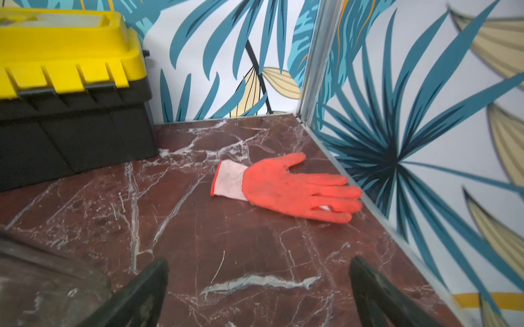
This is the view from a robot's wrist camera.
Operator: Please report the distance between the fingertips and the red glove at [289, 186]. Measure in m.
Robot: 0.203 metres
